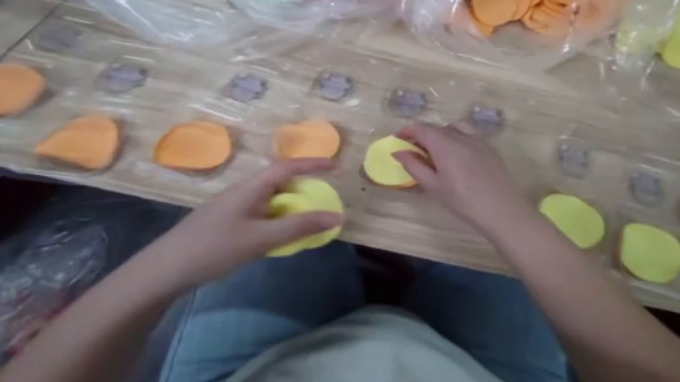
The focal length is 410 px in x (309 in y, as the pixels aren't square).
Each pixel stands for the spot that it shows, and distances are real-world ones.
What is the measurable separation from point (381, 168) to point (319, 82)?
13.7 centimetres

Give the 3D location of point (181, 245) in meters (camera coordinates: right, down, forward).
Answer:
(-0.089, 0.036, 0.277)

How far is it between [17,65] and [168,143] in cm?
17.2

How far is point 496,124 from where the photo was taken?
1.356 ft

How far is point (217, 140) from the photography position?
0.39 m

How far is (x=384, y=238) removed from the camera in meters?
0.40

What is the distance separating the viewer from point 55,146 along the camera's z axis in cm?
38.6

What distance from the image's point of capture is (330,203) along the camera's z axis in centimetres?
33.7

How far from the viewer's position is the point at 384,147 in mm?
381

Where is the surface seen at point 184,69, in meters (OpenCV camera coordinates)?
(-0.153, -0.156, 0.397)

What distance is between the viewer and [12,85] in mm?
382

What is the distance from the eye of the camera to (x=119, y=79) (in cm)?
40.1

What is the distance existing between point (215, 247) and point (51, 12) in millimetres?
379

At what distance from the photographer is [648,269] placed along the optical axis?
39.0 centimetres

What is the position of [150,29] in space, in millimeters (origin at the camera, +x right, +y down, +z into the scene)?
(-181, -200, 371)
